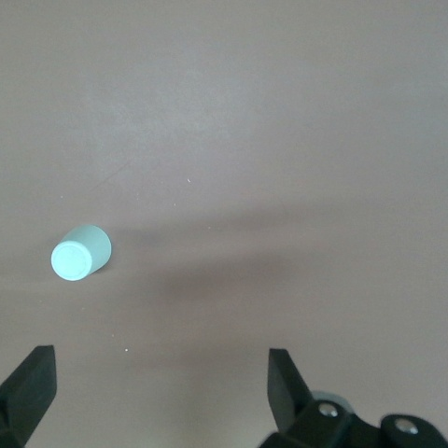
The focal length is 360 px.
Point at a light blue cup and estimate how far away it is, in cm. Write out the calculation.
Location: (84, 251)
Edge pixels: (67, 233), (92, 271)
Apparent size = √((92 − 67)² + (271 − 233)²) = 45 px
Physical size ≈ 6.7 cm
Distance = focal length × physical size / apparent size = 360 × 6.7 / 45 = 53.6 cm
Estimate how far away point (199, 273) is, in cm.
58.0
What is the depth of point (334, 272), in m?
0.580
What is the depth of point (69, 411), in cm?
62.2
